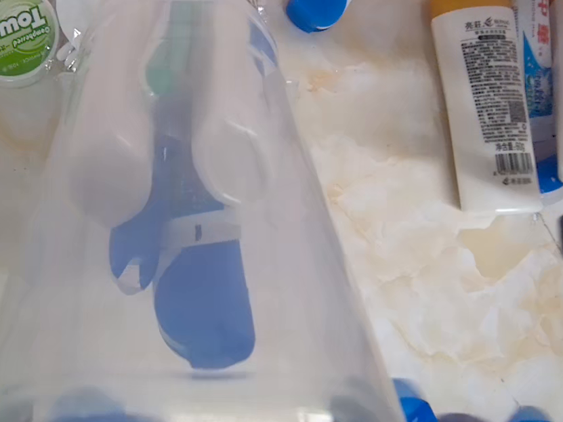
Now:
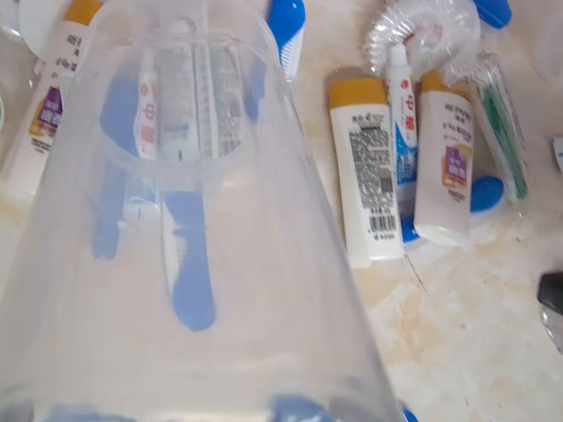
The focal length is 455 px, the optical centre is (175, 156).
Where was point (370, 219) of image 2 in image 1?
[497, 157]
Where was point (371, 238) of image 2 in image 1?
[498, 182]
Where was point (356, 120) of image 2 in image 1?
[470, 28]
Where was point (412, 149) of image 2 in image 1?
[547, 70]
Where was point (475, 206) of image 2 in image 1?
out of view
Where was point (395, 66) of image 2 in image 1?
out of view
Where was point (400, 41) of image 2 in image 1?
out of view
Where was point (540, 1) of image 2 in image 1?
out of view
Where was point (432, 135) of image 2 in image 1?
out of view
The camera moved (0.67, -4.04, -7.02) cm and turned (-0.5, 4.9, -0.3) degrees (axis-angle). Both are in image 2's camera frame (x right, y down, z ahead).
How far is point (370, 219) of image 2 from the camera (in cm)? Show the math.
In image 1: (497, 157)
Lens distortion: small
Without the rotation = (497, 157) rotated by (0.5, -4.9, 0.3) degrees = (442, 155)
Shift in x = 442 - 370 = 72 px
Pixels from centre = 442 - 175 = 267 px
Depth = (focal length * move right - pixels from centre * move ahead) / shift = (455 * 0.67 - 267 * (-7.02)) / 72 = (304.85 - (-1874.34)) / 72 = 2179.19 / 72 = 30.3 cm
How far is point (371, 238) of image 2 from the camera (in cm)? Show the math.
In image 1: (498, 182)
Lens distortion: small
Without the rotation = (498, 182) rotated by (0.5, -4.9, 0.3) degrees = (442, 178)
Shift in x = 442 - 371 = 71 px
Pixels from centre = 442 - 175 = 267 px
Depth = (focal length * move right - pixels from centre * move ahead) / shift = (455 * 0.67 - 267 * (-7.02)) / 71 = (304.85 - (-1874.34)) / 71 = 2179.19 / 71 = 30.7 cm
